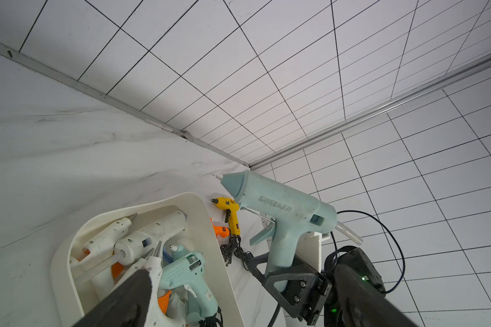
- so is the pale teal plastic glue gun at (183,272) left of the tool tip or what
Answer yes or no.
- yes
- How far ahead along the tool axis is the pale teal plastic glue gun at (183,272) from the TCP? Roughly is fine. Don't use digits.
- sixteen centimetres
